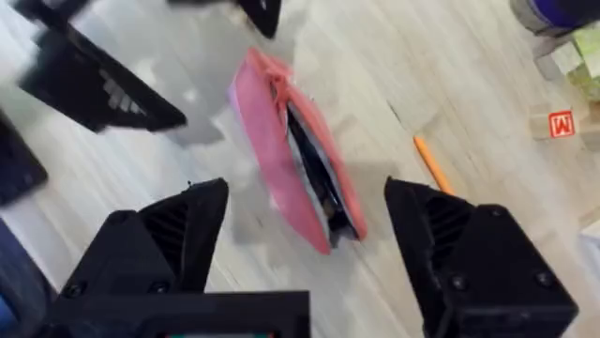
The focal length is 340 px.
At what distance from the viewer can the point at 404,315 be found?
1.397ft

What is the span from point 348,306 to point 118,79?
349mm

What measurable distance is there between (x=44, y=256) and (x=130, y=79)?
0.950 feet

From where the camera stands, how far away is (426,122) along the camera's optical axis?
0.421 m

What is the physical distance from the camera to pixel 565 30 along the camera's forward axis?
1.333ft

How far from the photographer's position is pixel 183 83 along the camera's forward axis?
1.319 ft

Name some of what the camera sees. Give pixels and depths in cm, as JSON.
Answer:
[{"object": "orange pen", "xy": [431, 161], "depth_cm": 41.5}, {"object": "pouch", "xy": [280, 161], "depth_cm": 35.3}]

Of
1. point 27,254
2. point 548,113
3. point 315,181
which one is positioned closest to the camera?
point 315,181

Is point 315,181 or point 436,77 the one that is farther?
point 436,77

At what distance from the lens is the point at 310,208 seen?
35.6 cm

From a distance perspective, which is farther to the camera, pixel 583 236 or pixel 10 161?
pixel 583 236

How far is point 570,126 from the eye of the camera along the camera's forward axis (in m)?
0.401

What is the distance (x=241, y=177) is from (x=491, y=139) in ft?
1.023

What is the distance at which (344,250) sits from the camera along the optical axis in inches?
16.46

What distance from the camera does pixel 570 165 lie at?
43.4cm

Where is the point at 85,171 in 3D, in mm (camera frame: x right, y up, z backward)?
(-253, -8, -397)

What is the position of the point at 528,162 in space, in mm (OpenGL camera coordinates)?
(281, 2, -430)

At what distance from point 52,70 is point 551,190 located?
52.4 cm
